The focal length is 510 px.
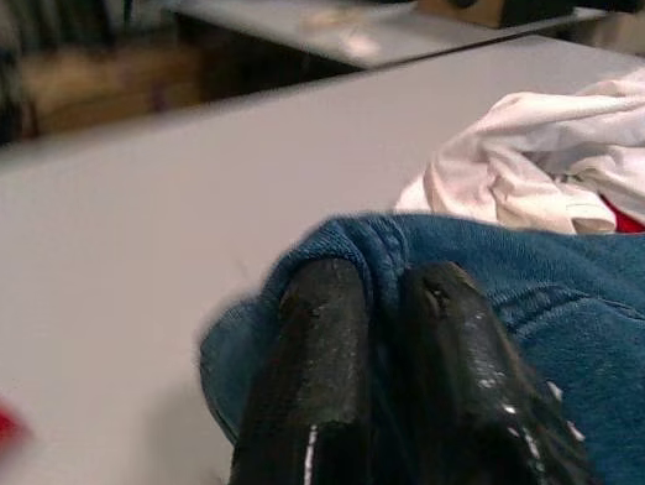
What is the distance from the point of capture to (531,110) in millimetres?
359

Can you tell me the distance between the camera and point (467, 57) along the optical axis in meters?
0.762

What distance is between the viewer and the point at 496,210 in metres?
0.336

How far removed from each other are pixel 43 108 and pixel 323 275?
114.9cm

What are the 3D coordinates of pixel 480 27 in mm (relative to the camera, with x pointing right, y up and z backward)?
(283, 386, -880)

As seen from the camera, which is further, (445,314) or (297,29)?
(297,29)

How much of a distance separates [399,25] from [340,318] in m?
0.921

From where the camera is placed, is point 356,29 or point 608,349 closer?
point 608,349

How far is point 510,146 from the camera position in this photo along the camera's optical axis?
1.181ft

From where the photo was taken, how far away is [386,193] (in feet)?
1.300

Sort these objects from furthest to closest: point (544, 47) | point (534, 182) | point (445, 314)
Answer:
point (544, 47) > point (534, 182) > point (445, 314)

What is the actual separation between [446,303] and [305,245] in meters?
0.031

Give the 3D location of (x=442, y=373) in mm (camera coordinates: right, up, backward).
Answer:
(16, -17, -64)

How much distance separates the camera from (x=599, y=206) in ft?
1.064

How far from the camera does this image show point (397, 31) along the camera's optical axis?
856 mm

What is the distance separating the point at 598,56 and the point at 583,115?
0.544 metres

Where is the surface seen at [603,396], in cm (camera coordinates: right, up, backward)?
(5.1, -2.8, -8.7)

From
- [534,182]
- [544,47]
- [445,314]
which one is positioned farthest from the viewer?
[544,47]

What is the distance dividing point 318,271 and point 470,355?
2.9 centimetres

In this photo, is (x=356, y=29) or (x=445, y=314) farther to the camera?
(x=356, y=29)

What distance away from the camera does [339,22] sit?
87.8 cm

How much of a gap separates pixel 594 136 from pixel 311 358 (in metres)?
0.356

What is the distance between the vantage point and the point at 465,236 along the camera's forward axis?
113mm
